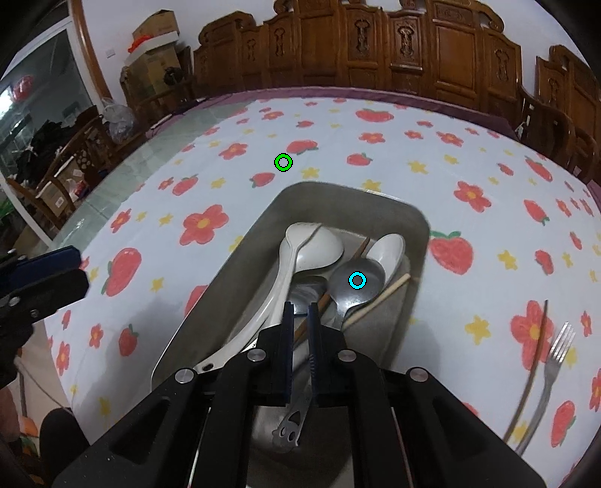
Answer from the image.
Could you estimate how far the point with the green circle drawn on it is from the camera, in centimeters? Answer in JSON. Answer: {"estimate_cm": 32.0}
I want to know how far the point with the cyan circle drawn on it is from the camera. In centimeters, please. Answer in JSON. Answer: {"estimate_cm": 17.1}
